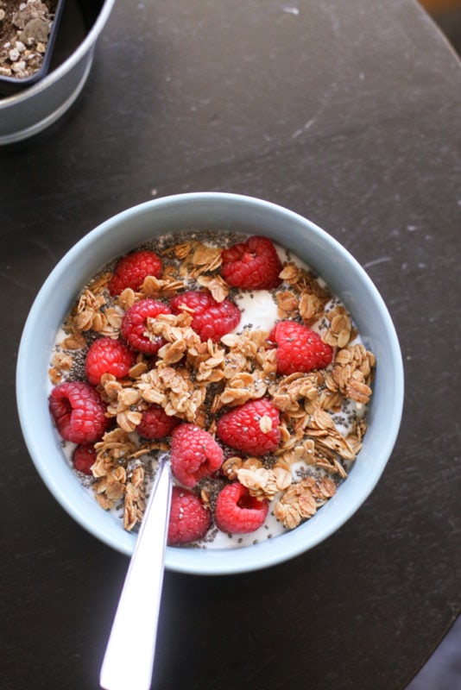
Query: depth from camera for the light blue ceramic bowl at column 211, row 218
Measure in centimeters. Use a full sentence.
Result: The z-distance from the camera to the light blue ceramic bowl at column 211, row 218 is 47.1 cm.
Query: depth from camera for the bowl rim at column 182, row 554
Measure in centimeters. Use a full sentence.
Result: The z-distance from the camera to the bowl rim at column 182, row 554 is 45.0 cm.
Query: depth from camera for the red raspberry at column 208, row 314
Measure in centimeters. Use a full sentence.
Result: The z-distance from the camera to the red raspberry at column 208, row 314 is 46.1 cm.
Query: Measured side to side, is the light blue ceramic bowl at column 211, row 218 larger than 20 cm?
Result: Nope.
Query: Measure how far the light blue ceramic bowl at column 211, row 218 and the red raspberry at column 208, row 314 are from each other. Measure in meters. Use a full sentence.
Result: A straight line from the light blue ceramic bowl at column 211, row 218 to the red raspberry at column 208, row 314 would be 0.039 m long.
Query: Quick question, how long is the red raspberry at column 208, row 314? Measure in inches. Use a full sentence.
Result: Lengthwise, the red raspberry at column 208, row 314 comes in at around 1.0 in.
